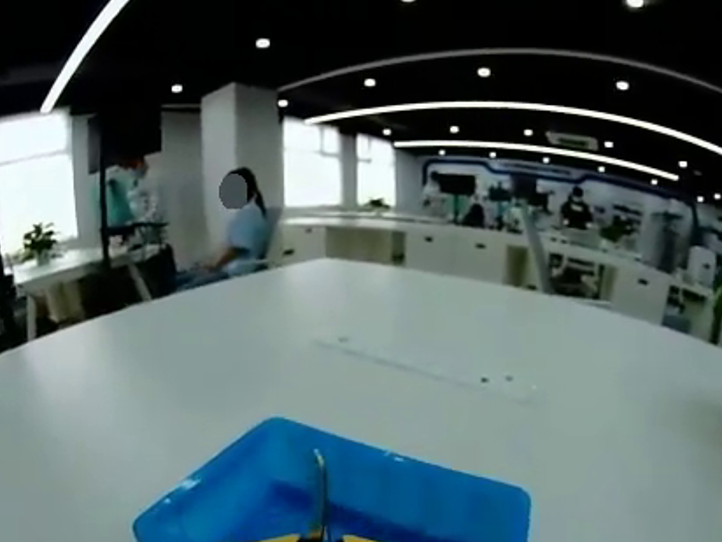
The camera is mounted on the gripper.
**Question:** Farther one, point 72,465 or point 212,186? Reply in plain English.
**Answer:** Measured from the camera, the farther of point 72,465 and point 212,186 is point 212,186.

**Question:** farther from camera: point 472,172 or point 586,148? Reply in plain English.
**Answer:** Out of point 472,172 and point 586,148, the one further from the camera is point 472,172.

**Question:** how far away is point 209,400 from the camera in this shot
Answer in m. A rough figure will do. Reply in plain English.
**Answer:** Point 209,400 sits 0.3 m from the camera.

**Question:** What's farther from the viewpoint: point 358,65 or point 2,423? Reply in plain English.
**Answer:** In terms of distance to the camera, between point 358,65 and point 2,423 the larger belongs to point 358,65.

